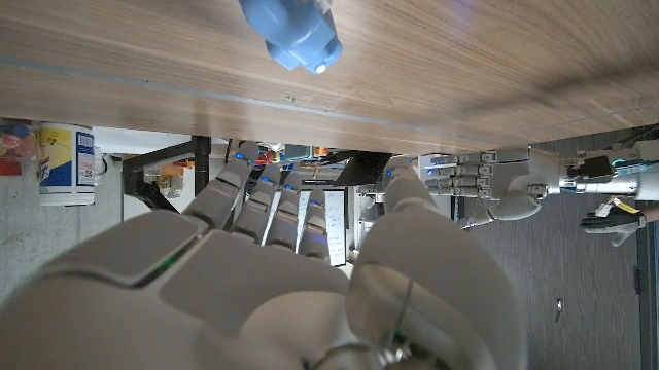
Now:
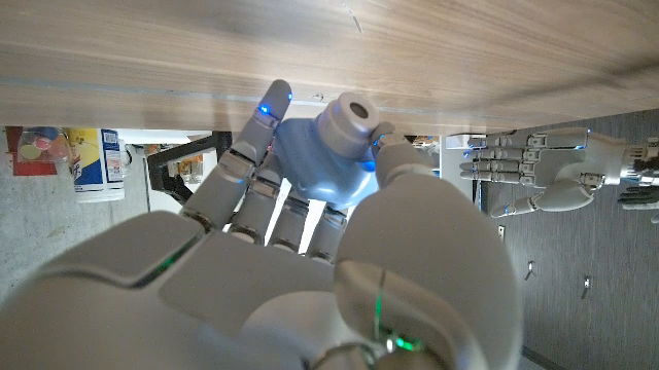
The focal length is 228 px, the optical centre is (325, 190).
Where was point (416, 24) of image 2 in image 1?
[362, 24]
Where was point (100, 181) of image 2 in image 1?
[68, 183]
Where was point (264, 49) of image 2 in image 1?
[232, 40]
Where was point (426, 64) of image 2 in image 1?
[381, 68]
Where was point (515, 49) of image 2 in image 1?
[452, 58]
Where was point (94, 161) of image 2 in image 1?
[64, 163]
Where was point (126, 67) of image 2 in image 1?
[102, 49]
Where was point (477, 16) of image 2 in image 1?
[411, 21]
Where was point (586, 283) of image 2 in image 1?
[558, 305]
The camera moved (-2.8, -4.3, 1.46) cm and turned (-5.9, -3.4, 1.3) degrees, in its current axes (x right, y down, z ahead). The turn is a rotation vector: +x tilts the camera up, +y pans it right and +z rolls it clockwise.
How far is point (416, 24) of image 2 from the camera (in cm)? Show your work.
Match in image 1: (362, 24)
Lens distortion: small, but non-square pixels can throw off triangulation
Depth ~ 17.4 cm
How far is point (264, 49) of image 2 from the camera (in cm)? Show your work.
Match in image 1: (232, 40)
Lens distortion: small, but non-square pixels can throw off triangulation
Depth ~ 19.9 cm
